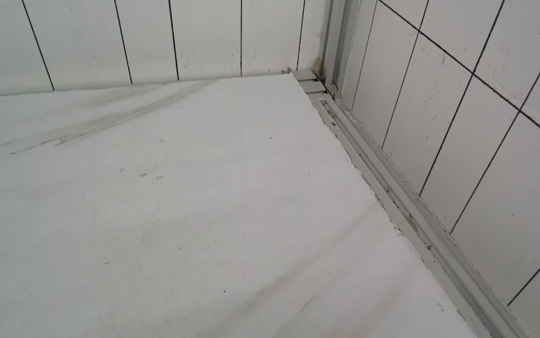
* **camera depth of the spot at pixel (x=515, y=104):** 26.7 centimetres
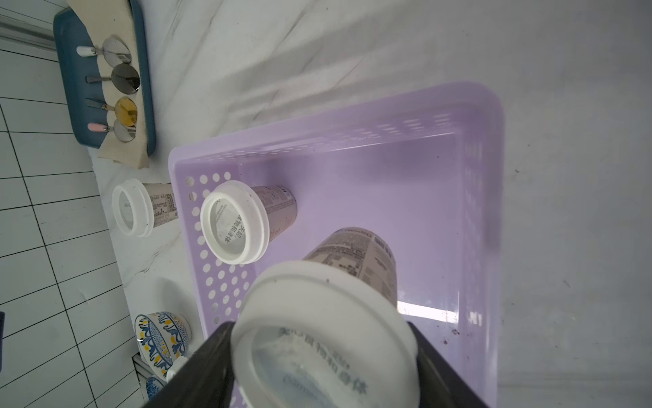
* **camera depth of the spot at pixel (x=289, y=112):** 23.7 centimetres
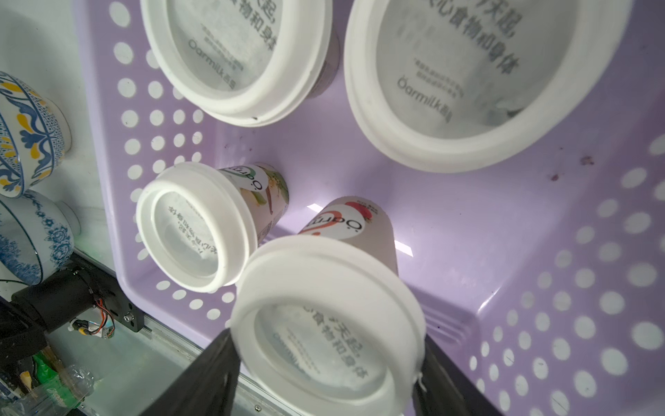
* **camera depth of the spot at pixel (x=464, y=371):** 16.5 centimetres
